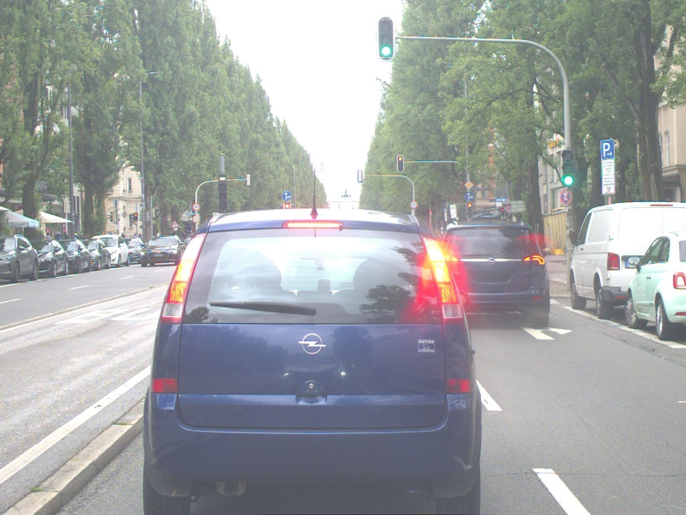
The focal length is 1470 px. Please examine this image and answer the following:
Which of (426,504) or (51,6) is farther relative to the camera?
(51,6)

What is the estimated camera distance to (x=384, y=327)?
683 cm

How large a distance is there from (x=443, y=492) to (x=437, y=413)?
770mm

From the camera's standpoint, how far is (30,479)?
27.8ft

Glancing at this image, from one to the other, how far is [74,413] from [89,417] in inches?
15.8

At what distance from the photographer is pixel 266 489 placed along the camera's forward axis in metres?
6.78

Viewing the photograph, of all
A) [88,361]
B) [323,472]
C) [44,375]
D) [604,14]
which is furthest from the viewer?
[604,14]

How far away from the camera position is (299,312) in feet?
24.0

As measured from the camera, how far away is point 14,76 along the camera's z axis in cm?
6410

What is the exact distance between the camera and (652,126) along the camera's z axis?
151 ft

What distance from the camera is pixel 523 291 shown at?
22.0m

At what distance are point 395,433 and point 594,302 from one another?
69.1 feet

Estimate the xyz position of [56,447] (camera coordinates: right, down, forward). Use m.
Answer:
(-1.86, 1.23, 9.60)

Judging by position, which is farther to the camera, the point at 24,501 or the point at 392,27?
the point at 392,27

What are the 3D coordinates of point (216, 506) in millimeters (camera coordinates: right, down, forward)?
(-641, 1256, 7481)

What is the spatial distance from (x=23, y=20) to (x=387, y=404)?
66.1 m

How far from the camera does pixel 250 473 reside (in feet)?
22.3

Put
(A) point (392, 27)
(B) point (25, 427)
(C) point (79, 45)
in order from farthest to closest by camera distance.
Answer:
1. (C) point (79, 45)
2. (A) point (392, 27)
3. (B) point (25, 427)

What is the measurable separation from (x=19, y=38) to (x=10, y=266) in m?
26.1

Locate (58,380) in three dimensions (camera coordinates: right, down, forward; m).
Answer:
(-2.68, 1.15, 13.91)

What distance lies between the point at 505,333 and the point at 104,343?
625 centimetres

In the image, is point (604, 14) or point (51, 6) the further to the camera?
point (51, 6)

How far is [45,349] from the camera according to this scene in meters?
17.3
